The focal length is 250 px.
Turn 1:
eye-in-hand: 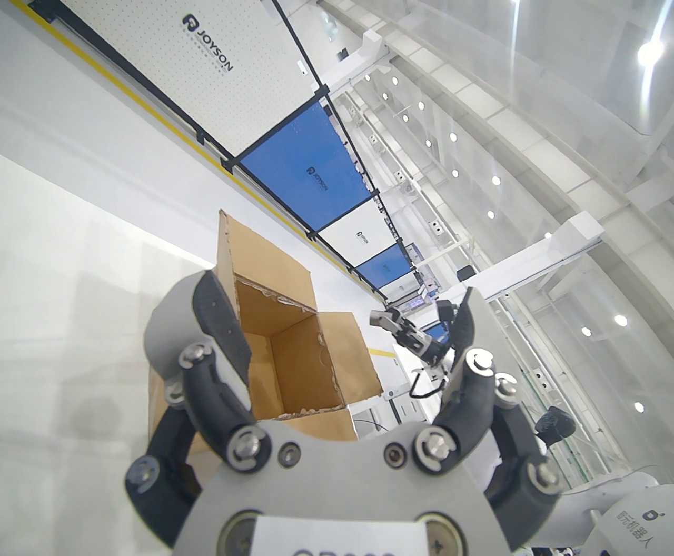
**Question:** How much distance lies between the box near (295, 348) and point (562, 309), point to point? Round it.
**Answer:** The Euclidean distance from the box near (295, 348) to point (562, 309) measures 735 centimeters.

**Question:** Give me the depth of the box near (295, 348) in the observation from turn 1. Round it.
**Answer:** From the lens, the box near (295, 348) in the observation from turn 1 is about 63 centimeters away.

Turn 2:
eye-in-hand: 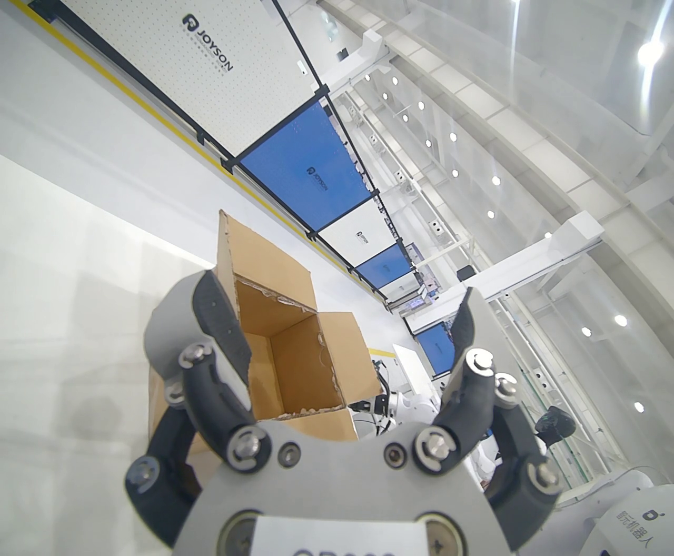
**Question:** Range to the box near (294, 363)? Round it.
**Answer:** Along the camera's viewing axis, the box near (294, 363) is 62 centimeters out.

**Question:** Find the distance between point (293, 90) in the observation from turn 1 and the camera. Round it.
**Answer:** The distance from the camera to point (293, 90) in the observation from turn 1 is 201 centimeters.

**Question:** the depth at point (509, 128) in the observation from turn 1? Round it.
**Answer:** Point (509, 128) in the observation from turn 1 is at a depth of 477 centimeters.

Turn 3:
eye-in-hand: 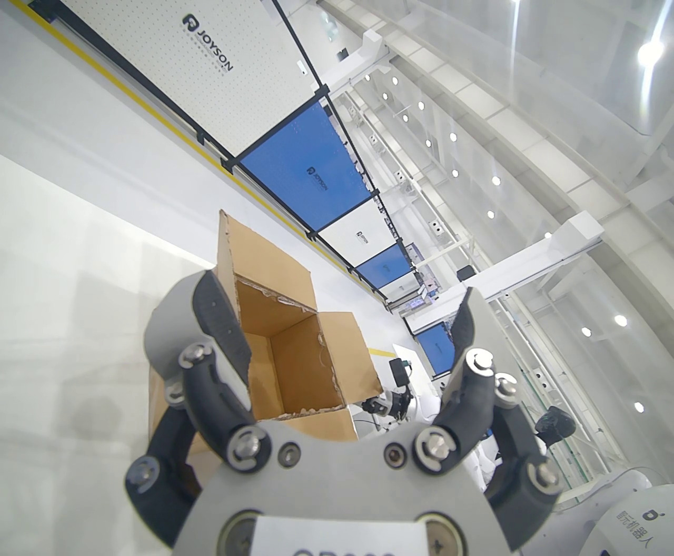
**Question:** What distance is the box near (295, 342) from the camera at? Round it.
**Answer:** The box near (295, 342) appears at a camera distance of 63 centimeters.

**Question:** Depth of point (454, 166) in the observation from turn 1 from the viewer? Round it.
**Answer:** The distance between the lens and point (454, 166) in the observation from turn 1 is 662 centimeters.

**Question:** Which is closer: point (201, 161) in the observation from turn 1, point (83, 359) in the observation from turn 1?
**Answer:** Between point (83, 359) in the observation from turn 1 and point (201, 161) in the observation from turn 1, the nearer to the camera turns out to be point (83, 359) in the observation from turn 1.

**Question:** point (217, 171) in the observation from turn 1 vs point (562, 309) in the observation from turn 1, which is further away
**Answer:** Between point (217, 171) in the observation from turn 1 and point (562, 309) in the observation from turn 1, the greater distance from the camera belongs to point (562, 309) in the observation from turn 1.

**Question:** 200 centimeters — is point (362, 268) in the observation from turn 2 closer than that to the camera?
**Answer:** no

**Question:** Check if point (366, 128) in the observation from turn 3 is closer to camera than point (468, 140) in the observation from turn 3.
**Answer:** no

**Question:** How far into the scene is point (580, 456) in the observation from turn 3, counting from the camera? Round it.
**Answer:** Point (580, 456) in the observation from turn 3 has a depth from the camera of 513 centimeters.

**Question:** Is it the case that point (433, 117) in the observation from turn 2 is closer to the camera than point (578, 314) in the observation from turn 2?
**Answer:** no

